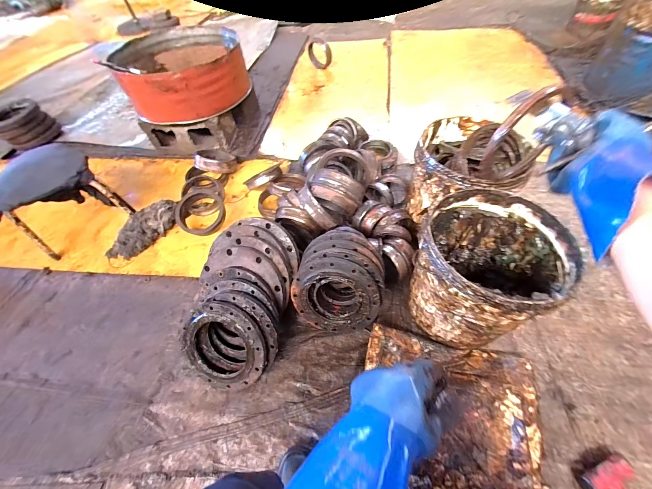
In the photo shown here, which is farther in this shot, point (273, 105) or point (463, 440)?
point (273, 105)

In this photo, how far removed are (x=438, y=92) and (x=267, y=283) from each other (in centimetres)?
135.3

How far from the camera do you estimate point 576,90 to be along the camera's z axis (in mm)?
1266

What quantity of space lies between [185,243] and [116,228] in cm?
35.5

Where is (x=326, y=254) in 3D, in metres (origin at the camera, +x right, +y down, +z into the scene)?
(0.001, 0.027, 0.717)

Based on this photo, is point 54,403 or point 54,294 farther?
point 54,294

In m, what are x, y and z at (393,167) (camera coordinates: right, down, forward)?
(0.285, -0.322, 1.152)

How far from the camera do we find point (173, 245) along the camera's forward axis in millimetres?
1004

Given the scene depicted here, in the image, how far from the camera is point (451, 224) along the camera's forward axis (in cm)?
73.7

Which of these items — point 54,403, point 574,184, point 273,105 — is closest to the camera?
point 574,184

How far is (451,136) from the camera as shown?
849 millimetres

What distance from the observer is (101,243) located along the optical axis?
1.056 metres

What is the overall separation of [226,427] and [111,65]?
1.186 meters

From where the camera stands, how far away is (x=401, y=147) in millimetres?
1237

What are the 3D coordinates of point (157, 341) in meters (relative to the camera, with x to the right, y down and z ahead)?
(-0.520, 0.300, 0.847)

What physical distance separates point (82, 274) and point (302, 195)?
0.835 metres

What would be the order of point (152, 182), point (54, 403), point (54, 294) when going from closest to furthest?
point (54, 403)
point (54, 294)
point (152, 182)

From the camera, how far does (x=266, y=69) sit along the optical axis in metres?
1.633

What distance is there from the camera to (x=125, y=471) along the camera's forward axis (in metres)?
0.657

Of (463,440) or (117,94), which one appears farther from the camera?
(117,94)

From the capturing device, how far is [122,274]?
965mm

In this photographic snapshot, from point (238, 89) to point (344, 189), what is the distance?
0.734 metres

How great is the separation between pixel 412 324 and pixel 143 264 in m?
0.943
